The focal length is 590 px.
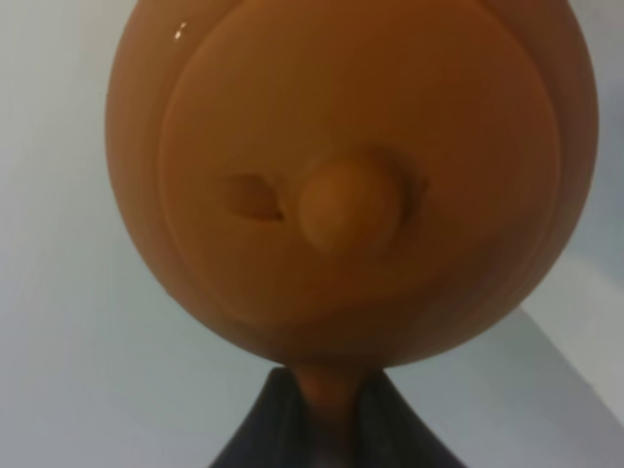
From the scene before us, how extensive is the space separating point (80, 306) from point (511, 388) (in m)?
0.175

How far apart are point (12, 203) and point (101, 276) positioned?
0.136 feet

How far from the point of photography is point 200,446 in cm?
24.5

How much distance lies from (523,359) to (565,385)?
0.068 feet

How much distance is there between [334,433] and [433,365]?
0.151m

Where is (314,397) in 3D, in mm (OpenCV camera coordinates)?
(0, 26, 98)

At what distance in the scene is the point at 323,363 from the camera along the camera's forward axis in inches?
3.90

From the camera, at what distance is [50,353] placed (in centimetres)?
23.2

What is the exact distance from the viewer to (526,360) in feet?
0.794

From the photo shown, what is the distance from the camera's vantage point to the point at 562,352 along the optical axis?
0.784ft

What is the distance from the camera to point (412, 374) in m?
0.242

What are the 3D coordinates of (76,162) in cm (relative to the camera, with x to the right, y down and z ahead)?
(-8.8, -2.8, 21.9)

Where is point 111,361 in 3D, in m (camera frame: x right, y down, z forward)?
(-0.081, 0.049, 0.236)

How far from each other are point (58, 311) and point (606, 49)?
20.7 cm

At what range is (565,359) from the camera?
0.240 m

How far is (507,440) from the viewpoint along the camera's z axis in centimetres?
24.8

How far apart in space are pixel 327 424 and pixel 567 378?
17.8cm

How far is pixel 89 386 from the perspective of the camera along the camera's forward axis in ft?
0.776
